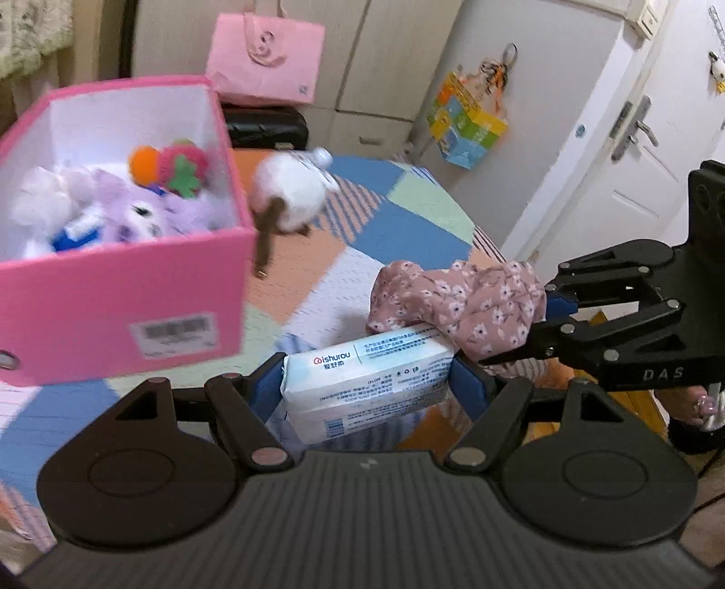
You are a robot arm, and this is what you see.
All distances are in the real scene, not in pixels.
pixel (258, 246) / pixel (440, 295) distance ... 15.8 cm
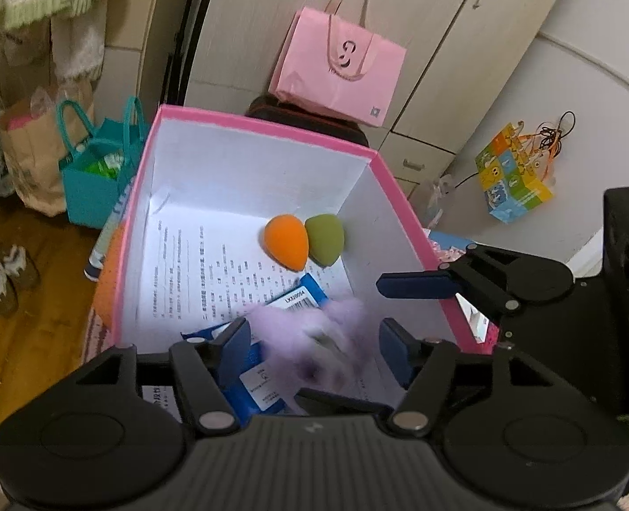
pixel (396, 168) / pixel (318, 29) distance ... 66.3 cm
